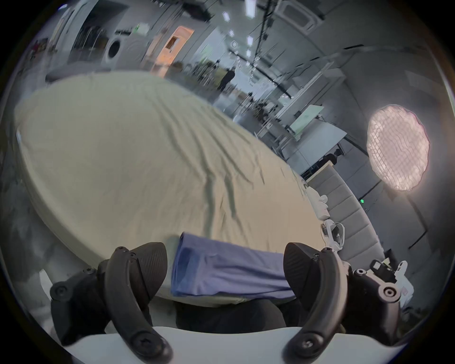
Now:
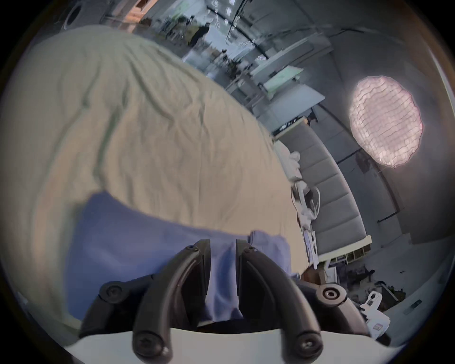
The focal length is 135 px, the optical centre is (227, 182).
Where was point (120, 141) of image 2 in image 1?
[237, 202]
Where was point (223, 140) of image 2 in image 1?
[276, 195]
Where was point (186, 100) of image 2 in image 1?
[251, 167]
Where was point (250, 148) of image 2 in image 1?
[291, 197]
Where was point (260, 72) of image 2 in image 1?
[285, 113]
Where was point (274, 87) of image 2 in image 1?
[300, 128]
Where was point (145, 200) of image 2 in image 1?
[255, 232]
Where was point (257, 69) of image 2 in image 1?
[282, 110]
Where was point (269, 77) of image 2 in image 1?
[294, 117]
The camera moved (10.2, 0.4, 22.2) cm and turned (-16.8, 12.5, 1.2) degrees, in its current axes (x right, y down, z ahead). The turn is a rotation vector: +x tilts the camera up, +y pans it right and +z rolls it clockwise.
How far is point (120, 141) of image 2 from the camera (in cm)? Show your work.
Same point in image 1: (237, 202)
Lens distortion: too large to triangulate
Estimated depth ≈ 15.2 cm
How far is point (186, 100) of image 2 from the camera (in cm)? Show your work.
Same point in image 1: (251, 167)
Lens distortion: too large to triangulate
Estimated depth ≈ 34.8 cm
